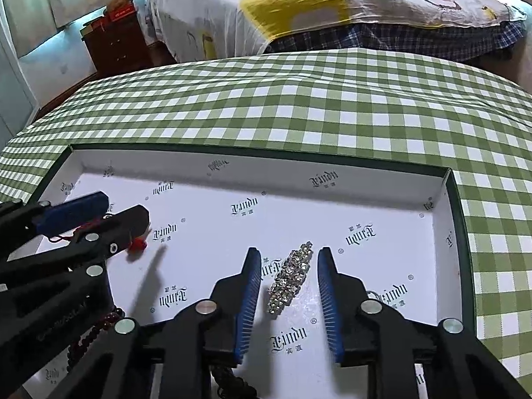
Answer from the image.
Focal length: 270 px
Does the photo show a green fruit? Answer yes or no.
No
